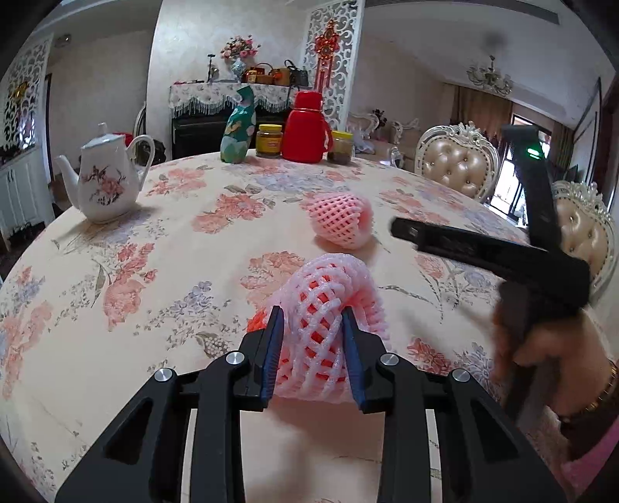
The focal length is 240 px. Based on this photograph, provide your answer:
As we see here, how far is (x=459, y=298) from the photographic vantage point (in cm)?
25.9

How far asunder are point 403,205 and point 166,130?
2392mm

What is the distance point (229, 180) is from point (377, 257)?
14.69 inches

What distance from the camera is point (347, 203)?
0.957 feet

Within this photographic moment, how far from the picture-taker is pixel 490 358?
0.591 ft

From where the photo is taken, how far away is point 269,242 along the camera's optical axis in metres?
0.309

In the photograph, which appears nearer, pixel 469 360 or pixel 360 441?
pixel 360 441

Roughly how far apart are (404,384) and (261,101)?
2628mm

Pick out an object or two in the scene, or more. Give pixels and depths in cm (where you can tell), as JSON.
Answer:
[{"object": "pink foam fruit net", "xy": [329, 306]}, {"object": "floral table", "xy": [116, 271], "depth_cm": 21.4}]

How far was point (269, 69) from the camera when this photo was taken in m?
2.059

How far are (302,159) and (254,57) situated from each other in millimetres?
2298

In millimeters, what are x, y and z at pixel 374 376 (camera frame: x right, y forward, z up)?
(21, 71, -41)

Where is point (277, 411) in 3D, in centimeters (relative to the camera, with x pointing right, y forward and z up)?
(-2.3, 13.5, -10.5)

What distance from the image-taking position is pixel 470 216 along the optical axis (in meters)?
0.561

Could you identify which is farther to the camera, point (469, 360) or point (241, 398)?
point (469, 360)

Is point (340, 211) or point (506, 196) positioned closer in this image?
point (340, 211)

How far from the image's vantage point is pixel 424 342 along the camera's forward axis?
0.200 m

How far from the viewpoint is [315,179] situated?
574 millimetres
